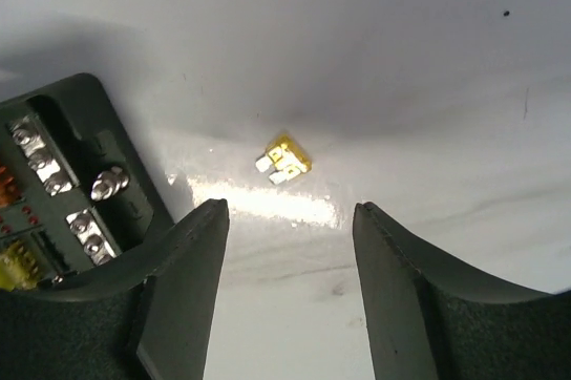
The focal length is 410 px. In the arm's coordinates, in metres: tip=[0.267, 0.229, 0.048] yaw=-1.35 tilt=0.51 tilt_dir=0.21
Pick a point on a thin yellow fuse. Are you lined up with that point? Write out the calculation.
Thin yellow fuse: at (284, 154)
Where the gripper would land: (284, 173)
Gap right in the picture: about 0.000 m
Gap up in the picture: about 0.009 m
Picture right, in the arm's axes = (cos(yaw), sin(yaw)) = (cos(-1.35), sin(-1.35)) = (0.219, -0.976)
Picture up, in the arm's axes = (-sin(yaw), cos(yaw)) = (0.976, 0.219)
Move = gap right * picture right + gap up * picture up = 0.000 * (0.219, -0.976) + 0.009 * (0.976, 0.219) = (0.009, 0.002) m
Target = tip + move = (0.267, 0.229) + (0.009, 0.002) = (0.276, 0.231) m
Length of the move = sqrt(0.009^2 + 0.002^2) = 0.009 m
Lined up (within 0.02 m)? 0.009 < 0.02, so yes
